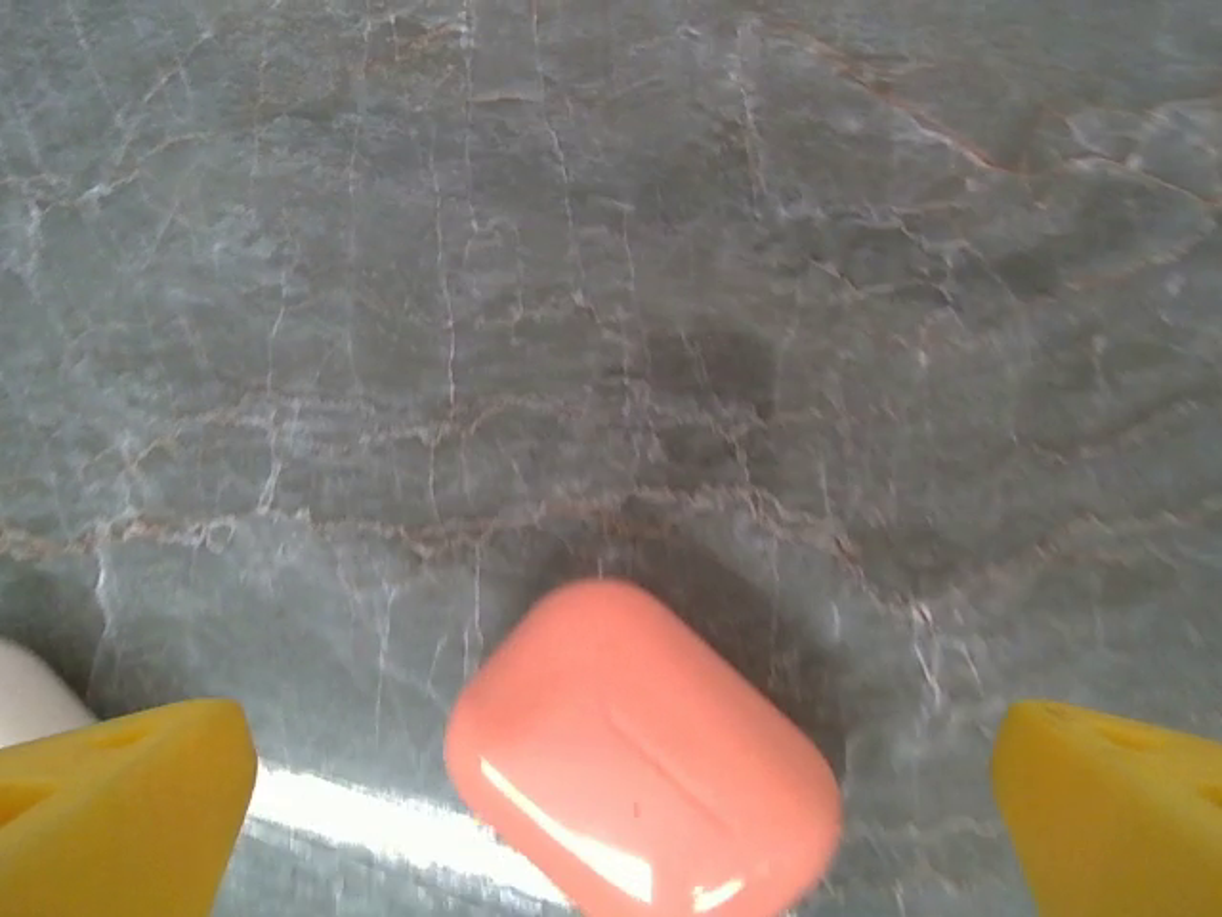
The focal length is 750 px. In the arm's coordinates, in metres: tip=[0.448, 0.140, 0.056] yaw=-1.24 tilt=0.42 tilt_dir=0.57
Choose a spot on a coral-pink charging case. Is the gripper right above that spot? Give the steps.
Coral-pink charging case: at (642, 761)
Going straight down, the gripper lands at: (632, 688)
Error right in the image ≈ 0.001 m
Error up in the image ≈ -0.009 m
Image right, in the arm's axes = (cos(yaw), sin(yaw)) = (cos(-1.24), sin(-1.24)) = (0.325, -0.946)
Image up, in the arm's axes = (-sin(yaw), cos(yaw)) = (0.946, 0.325)
Move = error right * image right + error up * image up = 0.001 * (0.325, -0.946) + (-0.009) * (0.946, 0.325) = (-0.008, -0.004) m
Goal = tip + move = (0.448, 0.140) + (-0.008, -0.004) = (0.440, 0.136) m
Length of the move = sqrt((-0.008)^2 + (-0.004)^2) = 0.009 m
Lined up (within 0.02 m)? 0.009 < 0.02, so yes
